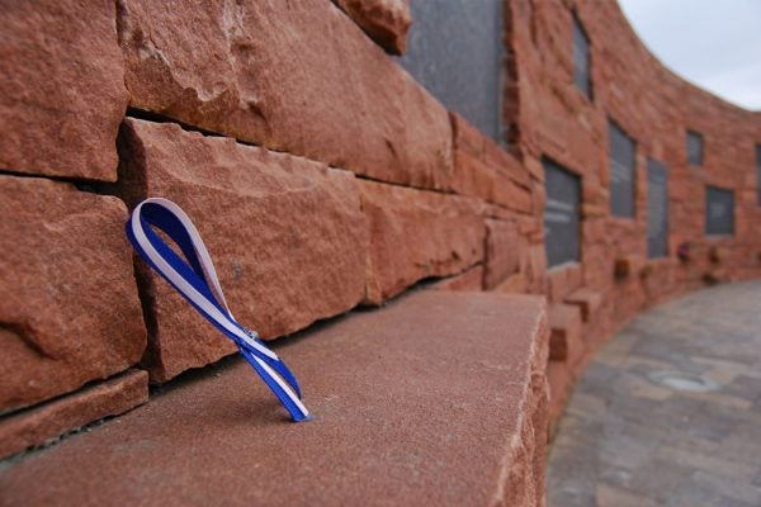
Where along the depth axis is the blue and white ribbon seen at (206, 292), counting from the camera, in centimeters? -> 26.1
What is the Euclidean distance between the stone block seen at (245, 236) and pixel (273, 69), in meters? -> 0.109
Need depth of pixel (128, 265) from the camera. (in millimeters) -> 266
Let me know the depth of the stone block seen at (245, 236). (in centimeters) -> 32.5
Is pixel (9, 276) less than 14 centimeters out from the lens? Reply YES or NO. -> NO.
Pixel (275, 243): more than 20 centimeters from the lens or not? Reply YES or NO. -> YES.
